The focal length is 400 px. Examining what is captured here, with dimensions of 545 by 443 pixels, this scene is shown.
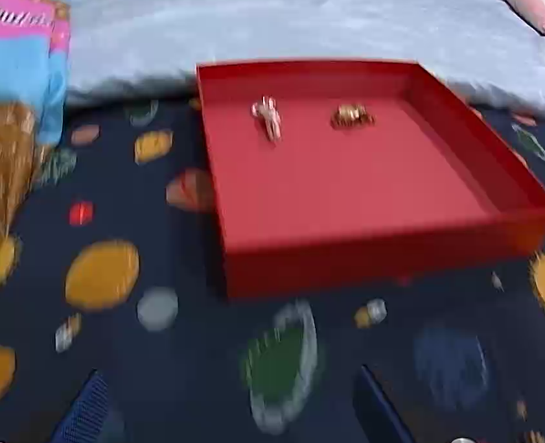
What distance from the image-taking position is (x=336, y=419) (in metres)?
0.181

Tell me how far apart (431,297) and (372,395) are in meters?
0.154

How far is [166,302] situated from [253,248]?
0.230 ft

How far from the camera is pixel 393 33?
0.508 meters

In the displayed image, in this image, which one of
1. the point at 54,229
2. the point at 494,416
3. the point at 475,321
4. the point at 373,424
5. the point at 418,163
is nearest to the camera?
the point at 373,424

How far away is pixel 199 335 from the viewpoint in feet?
0.694

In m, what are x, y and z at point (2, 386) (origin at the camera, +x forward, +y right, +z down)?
(0.175, -0.153, 0.092)

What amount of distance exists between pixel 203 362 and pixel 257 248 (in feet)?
0.223

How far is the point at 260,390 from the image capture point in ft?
0.625

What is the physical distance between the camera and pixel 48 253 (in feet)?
0.816

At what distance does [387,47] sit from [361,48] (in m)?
0.042

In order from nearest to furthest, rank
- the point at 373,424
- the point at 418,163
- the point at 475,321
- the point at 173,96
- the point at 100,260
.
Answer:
the point at 373,424
the point at 475,321
the point at 100,260
the point at 418,163
the point at 173,96

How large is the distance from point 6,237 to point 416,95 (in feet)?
1.384

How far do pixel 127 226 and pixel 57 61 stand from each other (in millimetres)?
245

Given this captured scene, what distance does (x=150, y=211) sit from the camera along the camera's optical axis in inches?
11.04

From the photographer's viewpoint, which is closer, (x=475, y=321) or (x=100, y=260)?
(x=475, y=321)

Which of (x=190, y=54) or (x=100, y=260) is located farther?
(x=190, y=54)

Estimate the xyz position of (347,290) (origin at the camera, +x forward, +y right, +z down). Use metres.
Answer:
(0.237, 0.046, 0.041)

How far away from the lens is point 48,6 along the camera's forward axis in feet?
1.433

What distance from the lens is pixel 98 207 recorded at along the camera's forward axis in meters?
0.285

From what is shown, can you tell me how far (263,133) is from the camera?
355 mm

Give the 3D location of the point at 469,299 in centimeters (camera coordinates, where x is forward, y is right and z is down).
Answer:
(23.7, 13.1, 4.8)

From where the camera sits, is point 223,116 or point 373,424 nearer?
point 373,424
